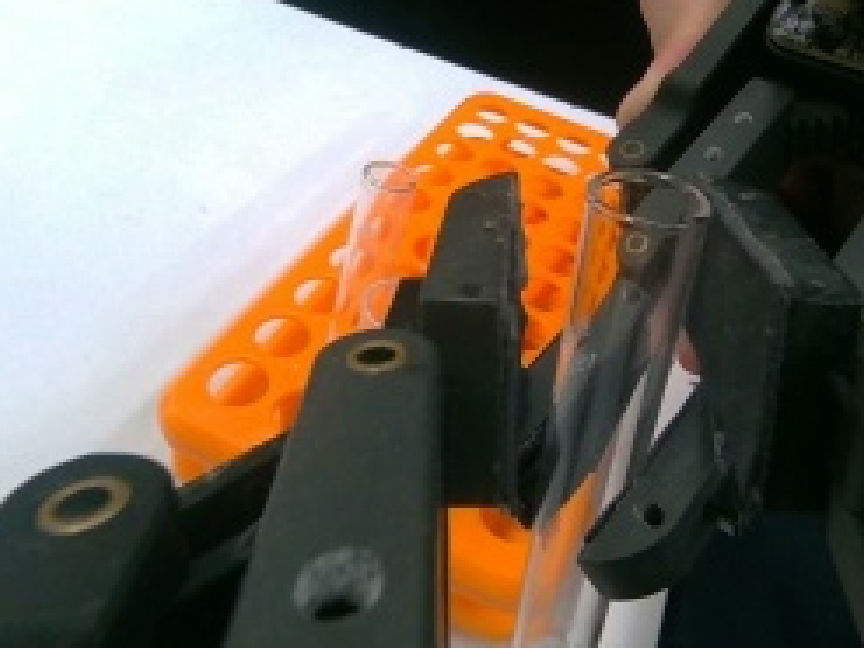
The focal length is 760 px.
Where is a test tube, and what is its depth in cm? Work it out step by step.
Pixel: (603, 390)
Opposite edges: (559, 404), (655, 422)
Span in pixels = √((655 - 559)² + (422 - 404)²) = 98 px
True span ≈ 1.3 cm
Depth = focal length · true span / span in pixels = 760 · 1.3 / 98 = 10.1 cm
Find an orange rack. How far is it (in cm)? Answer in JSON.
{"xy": [232, 397], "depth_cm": 22.7}
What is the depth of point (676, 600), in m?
0.250
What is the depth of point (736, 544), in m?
0.269
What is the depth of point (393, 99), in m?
0.464
